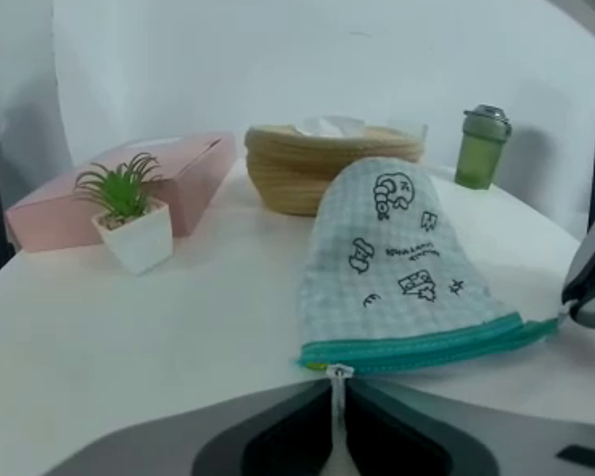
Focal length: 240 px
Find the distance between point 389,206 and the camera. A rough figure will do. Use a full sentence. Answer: From the viewpoint of this photo, point 389,206 is 17 centimeters away.
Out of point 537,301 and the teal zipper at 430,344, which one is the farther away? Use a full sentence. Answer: Checking point 537,301 against the teal zipper at 430,344, the farther from the camera turns out to be point 537,301.
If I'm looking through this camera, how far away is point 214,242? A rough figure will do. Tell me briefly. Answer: Point 214,242 sits 23 centimeters from the camera.
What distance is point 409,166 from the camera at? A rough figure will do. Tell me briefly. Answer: The camera sees point 409,166 at a depth of 19 centimeters.
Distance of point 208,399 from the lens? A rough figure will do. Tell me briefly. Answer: Point 208,399 is at a depth of 10 centimeters.
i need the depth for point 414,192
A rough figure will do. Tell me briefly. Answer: Point 414,192 is at a depth of 18 centimeters.
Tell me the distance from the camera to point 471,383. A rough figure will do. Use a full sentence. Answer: From the viewpoint of this photo, point 471,383 is 9 centimeters away.
